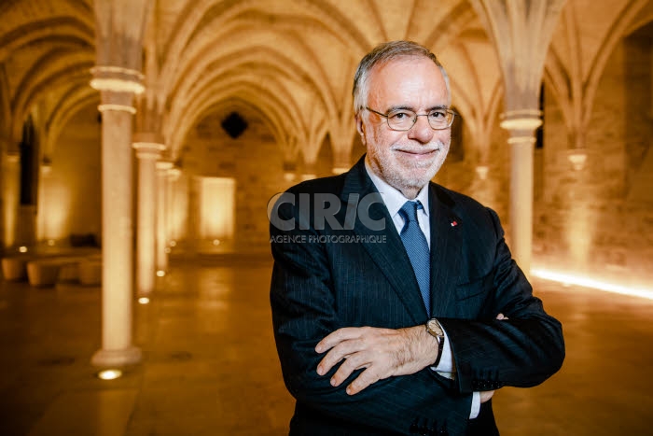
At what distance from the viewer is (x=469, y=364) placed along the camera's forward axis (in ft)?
4.33

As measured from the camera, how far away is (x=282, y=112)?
22000mm

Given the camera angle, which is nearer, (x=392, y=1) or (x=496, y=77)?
(x=392, y=1)

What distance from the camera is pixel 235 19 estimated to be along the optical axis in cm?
1232

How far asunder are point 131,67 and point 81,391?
3378 millimetres

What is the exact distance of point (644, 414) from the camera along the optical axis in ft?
13.5

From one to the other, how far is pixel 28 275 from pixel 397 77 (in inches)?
465

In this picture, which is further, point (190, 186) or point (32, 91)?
point (190, 186)

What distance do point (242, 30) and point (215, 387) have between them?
1090 centimetres

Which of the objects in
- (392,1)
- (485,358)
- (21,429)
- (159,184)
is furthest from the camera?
(159,184)

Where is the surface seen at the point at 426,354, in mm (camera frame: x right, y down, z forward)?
(267, 362, 1333)

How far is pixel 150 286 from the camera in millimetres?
9812

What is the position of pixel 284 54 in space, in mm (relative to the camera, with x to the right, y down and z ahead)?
(-1283, -5045, 15500)

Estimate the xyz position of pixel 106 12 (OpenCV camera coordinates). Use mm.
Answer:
(-2373, -2217, 5418)

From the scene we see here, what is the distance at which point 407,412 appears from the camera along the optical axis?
51.9 inches

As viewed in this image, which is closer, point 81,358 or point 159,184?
point 81,358

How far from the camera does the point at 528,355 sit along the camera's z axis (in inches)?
55.4

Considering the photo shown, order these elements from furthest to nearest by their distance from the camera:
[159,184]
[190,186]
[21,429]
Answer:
[190,186] → [159,184] → [21,429]

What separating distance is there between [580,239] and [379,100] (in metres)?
13.3

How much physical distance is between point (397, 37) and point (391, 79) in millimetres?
9294

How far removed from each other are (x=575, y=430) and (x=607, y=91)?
434 inches

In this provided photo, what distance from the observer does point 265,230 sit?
26.0 meters

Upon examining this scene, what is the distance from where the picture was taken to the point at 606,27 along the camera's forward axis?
11.4 metres
